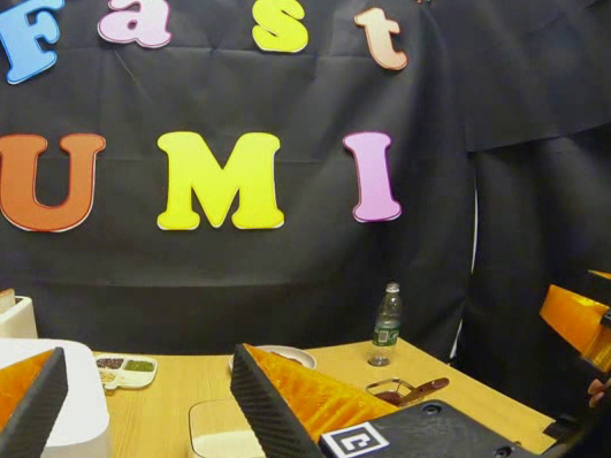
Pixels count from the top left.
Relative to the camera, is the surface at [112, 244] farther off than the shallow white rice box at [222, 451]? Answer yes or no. Yes
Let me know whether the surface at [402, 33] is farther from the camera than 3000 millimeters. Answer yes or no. No
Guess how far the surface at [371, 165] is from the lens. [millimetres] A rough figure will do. ~1147 millimeters
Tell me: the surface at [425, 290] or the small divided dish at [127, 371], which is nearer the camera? The small divided dish at [127, 371]
